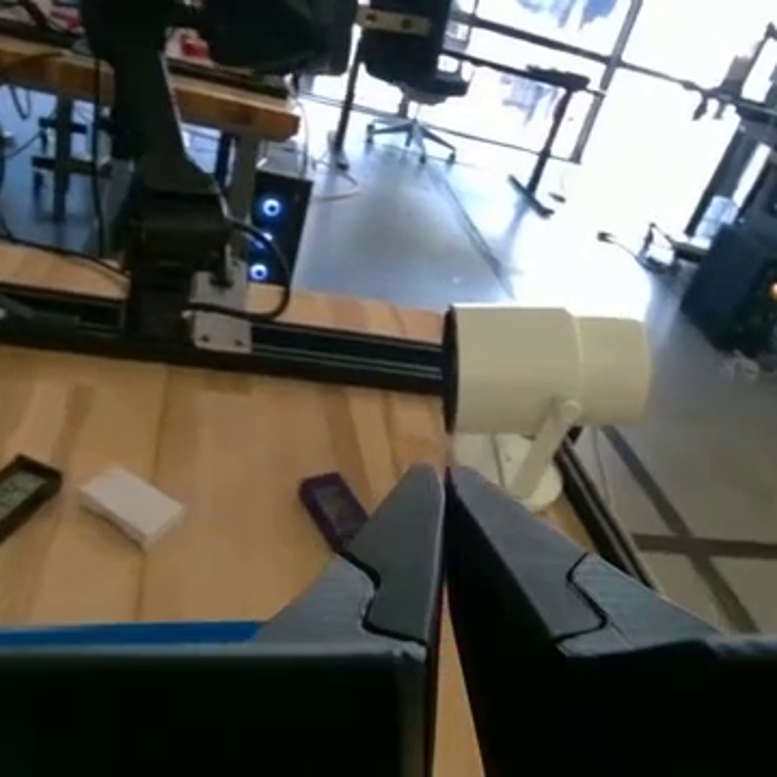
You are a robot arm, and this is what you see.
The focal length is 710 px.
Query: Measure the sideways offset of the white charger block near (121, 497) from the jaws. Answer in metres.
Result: left: 0.193 m
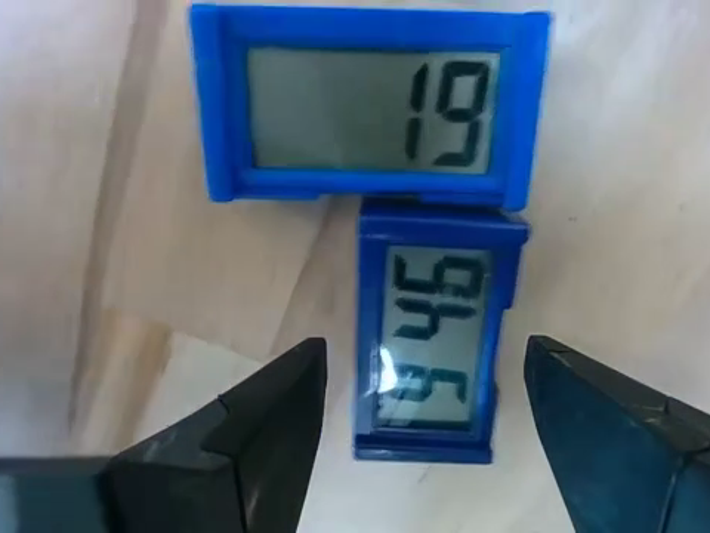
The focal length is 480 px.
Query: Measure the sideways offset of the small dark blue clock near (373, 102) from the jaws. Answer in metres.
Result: left: 0.012 m
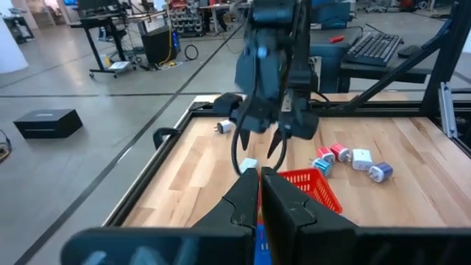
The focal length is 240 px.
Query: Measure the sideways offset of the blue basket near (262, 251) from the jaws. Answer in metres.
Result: right: 0.029 m
